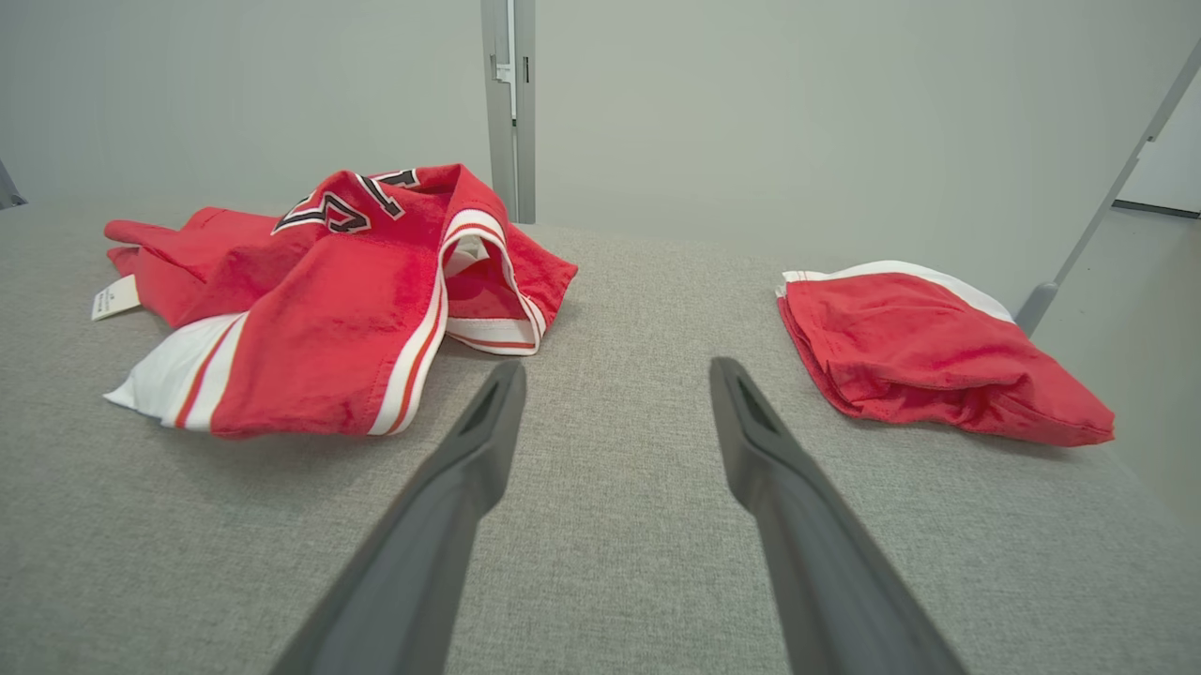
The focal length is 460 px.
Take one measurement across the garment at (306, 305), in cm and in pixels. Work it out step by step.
Physical span ≈ 23.5 cm
Edges: (159, 314), (565, 290)
Apparent span = √((565 − 159)² + (314 − 290)²) = 407 px
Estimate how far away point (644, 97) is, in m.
0.72
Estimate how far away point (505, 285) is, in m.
0.27
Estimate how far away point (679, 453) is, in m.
0.24
